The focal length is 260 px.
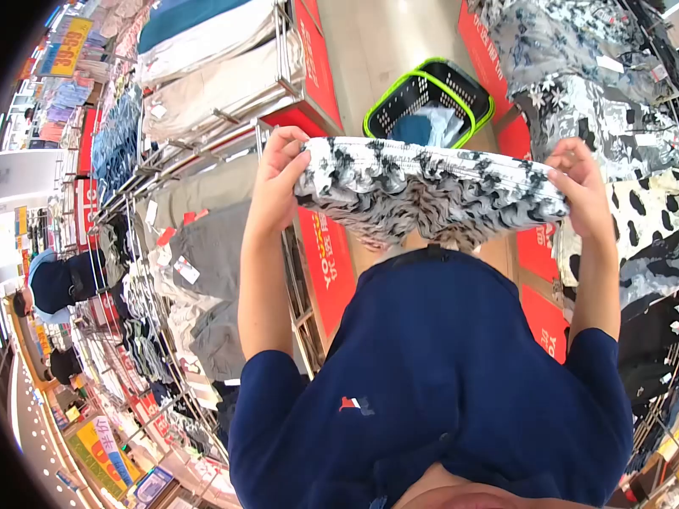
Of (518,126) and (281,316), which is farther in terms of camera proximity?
(518,126)

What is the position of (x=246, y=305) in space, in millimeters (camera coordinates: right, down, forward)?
(-134, 72, 351)

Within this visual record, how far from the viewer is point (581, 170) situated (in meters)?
0.195

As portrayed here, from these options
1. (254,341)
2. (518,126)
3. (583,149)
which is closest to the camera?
(583,149)

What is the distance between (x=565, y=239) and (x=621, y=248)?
8.23 inches

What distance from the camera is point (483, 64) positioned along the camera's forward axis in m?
0.892

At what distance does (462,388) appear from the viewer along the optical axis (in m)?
0.191

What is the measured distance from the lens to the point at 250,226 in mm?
316

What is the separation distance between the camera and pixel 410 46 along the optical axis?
1.302 metres

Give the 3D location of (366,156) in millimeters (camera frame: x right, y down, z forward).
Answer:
(30, -115, 290)

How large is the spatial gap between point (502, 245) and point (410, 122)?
875 millimetres

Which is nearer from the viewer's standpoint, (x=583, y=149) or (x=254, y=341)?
(x=583, y=149)

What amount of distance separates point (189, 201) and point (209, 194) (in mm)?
89

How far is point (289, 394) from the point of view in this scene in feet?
0.826

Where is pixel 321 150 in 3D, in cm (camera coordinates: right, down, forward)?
(-2.4, -12.2, 29.1)

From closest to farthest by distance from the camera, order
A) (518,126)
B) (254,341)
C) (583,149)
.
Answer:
(583,149) → (254,341) → (518,126)

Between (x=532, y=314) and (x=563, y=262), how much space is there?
722mm

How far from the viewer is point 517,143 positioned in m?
0.891

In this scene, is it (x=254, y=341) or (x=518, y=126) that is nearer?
(x=254, y=341)

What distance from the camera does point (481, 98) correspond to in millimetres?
853

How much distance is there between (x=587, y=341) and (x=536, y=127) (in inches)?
26.23

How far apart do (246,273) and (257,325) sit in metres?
0.076

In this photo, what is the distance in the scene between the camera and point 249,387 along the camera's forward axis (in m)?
0.280
